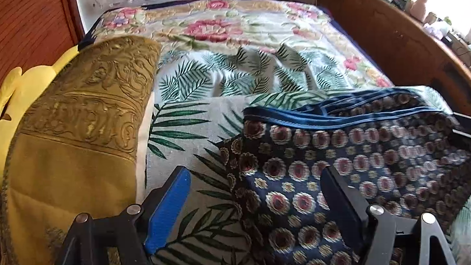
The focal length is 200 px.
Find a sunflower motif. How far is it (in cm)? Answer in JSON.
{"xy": [275, 171], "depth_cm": 13.5}
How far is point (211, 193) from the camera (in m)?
0.148
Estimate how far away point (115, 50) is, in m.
0.139
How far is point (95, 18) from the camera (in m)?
1.275
